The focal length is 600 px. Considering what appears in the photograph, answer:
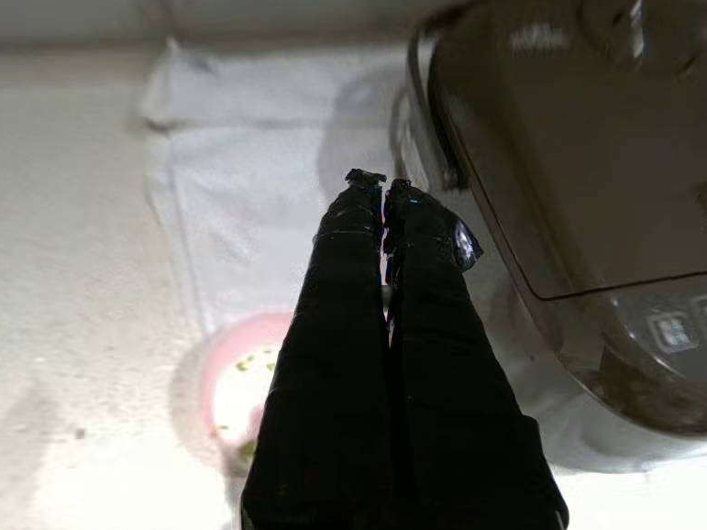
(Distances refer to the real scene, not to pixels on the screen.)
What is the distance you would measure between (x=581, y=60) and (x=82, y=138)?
1.428ft

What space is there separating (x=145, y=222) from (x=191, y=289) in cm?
7.9

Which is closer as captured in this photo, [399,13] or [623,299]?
[623,299]

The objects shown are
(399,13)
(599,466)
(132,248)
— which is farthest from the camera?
(399,13)

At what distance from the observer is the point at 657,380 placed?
0.32 m

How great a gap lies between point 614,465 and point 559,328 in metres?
0.13

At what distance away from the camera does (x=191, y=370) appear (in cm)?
46.3

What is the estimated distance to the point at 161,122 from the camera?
0.55 metres

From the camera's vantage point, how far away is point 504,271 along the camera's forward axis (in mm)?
366

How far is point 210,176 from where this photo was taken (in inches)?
21.48

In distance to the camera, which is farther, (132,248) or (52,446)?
(132,248)

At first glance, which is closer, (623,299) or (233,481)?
(623,299)

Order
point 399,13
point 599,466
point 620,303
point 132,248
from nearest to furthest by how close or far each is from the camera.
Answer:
point 620,303
point 599,466
point 132,248
point 399,13

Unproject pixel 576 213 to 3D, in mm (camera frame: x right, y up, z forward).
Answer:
(129, 30, 352)

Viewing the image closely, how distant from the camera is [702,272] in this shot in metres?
0.35

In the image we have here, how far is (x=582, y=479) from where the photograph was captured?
475mm

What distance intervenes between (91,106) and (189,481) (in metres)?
0.37

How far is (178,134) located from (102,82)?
0.11 m

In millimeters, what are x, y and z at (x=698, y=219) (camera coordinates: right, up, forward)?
(208, 28, 369)

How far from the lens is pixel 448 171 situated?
401 millimetres

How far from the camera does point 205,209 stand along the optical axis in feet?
1.74

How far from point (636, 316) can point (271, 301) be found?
280mm

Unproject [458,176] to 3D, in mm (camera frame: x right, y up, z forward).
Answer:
(69, 59, 397)
